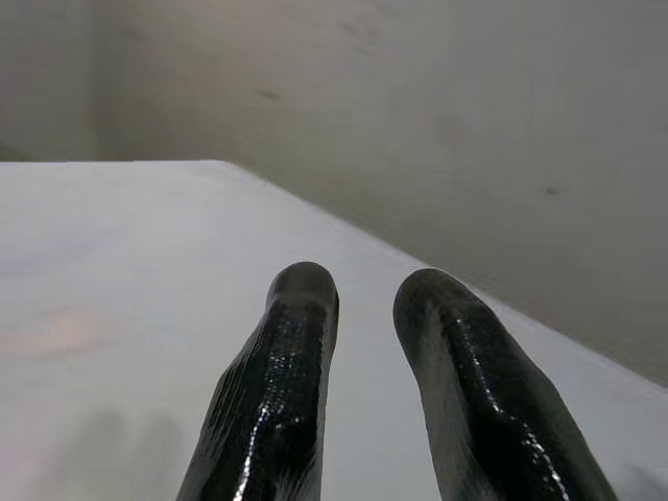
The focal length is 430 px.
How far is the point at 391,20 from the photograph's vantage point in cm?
71.8

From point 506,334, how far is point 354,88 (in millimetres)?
744

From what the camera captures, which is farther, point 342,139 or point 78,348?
point 342,139

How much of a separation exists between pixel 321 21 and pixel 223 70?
10.70 inches

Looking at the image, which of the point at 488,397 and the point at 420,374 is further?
the point at 420,374

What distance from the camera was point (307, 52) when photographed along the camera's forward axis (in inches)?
30.66

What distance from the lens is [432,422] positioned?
76 mm

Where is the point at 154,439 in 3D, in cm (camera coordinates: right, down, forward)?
(-9.7, 10.0, 22.1)

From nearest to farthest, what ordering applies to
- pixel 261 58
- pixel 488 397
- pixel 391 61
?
pixel 488 397 < pixel 391 61 < pixel 261 58

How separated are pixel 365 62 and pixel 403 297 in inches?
28.62

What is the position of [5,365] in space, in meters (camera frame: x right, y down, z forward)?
(-0.191, 0.067, 0.242)

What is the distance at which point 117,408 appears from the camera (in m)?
0.233

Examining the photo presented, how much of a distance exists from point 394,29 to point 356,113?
0.150 m

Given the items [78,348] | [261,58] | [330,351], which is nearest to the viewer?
[330,351]

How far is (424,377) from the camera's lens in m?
0.082

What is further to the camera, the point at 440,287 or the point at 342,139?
the point at 342,139

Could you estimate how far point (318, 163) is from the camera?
2.664ft

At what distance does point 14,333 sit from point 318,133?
0.623 meters

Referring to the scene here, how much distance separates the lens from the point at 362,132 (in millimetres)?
762

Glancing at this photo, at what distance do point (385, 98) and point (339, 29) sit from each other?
0.488 ft

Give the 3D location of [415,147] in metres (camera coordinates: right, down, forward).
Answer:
(0.135, -0.179, 0.742)

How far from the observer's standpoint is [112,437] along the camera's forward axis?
217 mm

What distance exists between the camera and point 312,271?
9.5 cm
